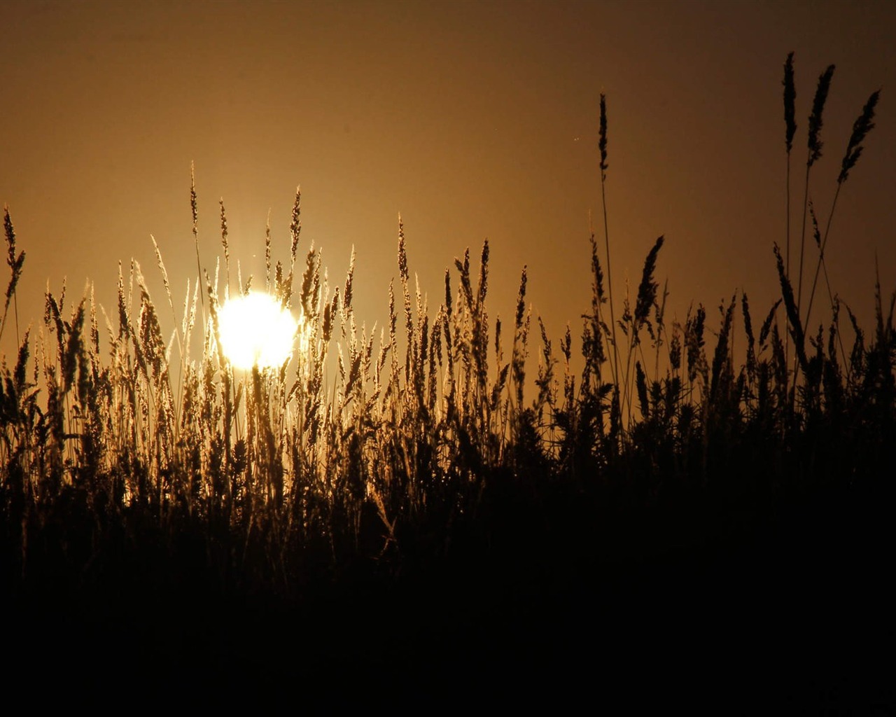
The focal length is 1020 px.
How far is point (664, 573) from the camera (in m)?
1.094
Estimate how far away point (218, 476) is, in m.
1.270
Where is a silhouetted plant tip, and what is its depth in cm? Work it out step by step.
Location: (789, 102)
Edge pixels: (789, 53), (789, 152)
Size in the image = 152 - 53 = 99 px
Physical size ≈ 13.0 cm
Distance = focal length * physical size / size in the image = 1020 * 13.0 / 99 = 133.9 cm
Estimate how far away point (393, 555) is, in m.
1.193
